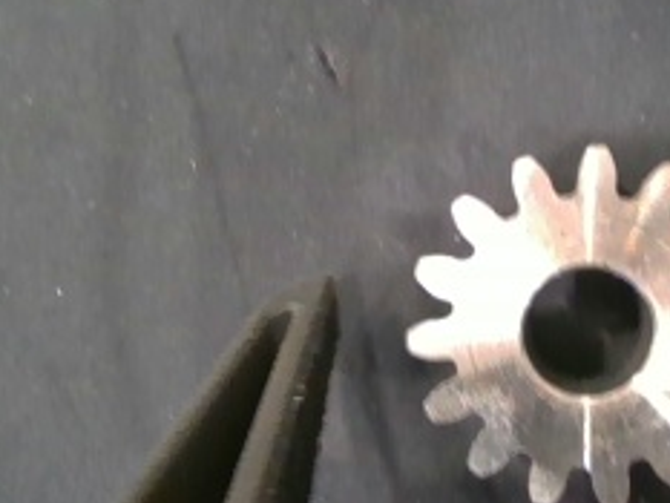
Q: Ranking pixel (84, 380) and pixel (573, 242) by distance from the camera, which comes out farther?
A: pixel (84, 380)
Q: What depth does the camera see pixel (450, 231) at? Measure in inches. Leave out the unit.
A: 5.2
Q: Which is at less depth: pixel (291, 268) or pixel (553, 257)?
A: pixel (553, 257)
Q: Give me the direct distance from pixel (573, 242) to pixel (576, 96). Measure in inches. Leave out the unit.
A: 1.0
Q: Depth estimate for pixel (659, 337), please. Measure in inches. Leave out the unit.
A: 4.4
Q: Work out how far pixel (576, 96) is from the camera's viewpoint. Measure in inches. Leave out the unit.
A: 5.1
